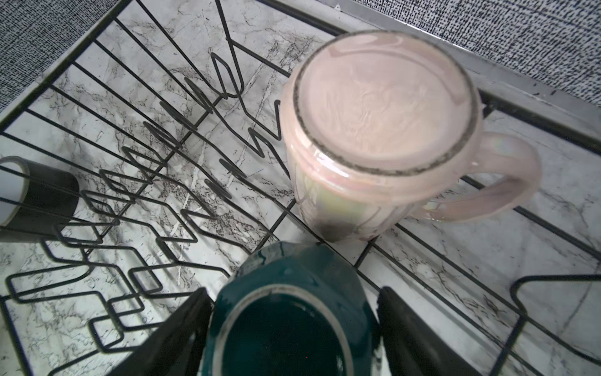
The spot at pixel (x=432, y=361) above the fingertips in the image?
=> No
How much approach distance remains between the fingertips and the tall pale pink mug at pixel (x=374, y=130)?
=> About 18 millimetres
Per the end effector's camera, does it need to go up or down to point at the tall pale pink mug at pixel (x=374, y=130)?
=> Up
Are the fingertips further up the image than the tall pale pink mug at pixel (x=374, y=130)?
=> No
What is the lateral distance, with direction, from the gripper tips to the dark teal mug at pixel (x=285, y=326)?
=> Left by 3 millimetres
